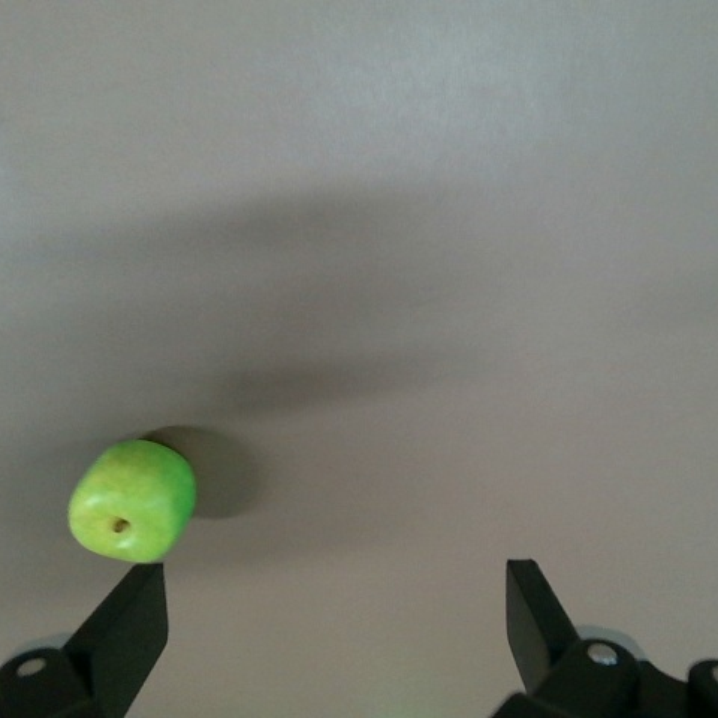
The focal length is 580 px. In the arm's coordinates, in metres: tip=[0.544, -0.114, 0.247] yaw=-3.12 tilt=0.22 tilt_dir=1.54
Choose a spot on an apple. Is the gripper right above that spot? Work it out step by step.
Apple: pixel (133, 501)
Going straight down, the gripper lands at: (358, 328)
Offset right in the image ≈ -0.148 m
Offset up in the image ≈ -0.100 m
Image right, in the arm's axes = (cos(yaw), sin(yaw)) = (cos(-3.12), sin(-3.12)) = (-1.000, -0.022)
Image up, in the arm's axes = (-sin(yaw), cos(yaw)) = (0.022, -1.000)
Move = offset right * image right + offset up * image up = -0.148 * (-1.000, -0.022) + (-0.100) * (0.022, -1.000) = (0.146, 0.103) m
Goal = tip + move = (0.544, -0.114) + (0.146, 0.103) = (0.690, -0.011) m
Length of the move = sqrt(0.146^2 + 0.103^2) = 0.179 m
Lined up (within 0.02 m)? 0.179 >= 0.02, so no
